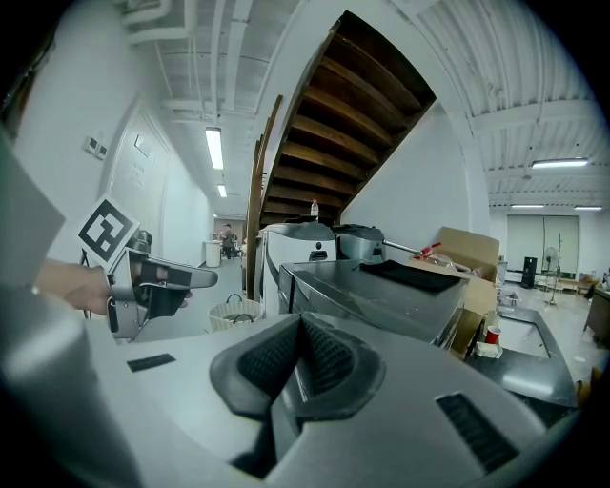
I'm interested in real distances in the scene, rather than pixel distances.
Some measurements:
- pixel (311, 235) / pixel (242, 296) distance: 173.8 cm
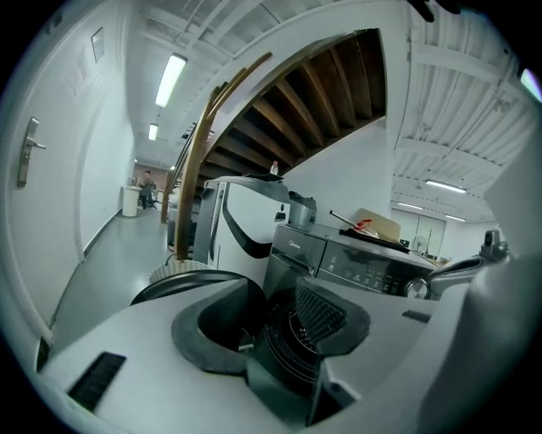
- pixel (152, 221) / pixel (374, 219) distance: 424.0 cm
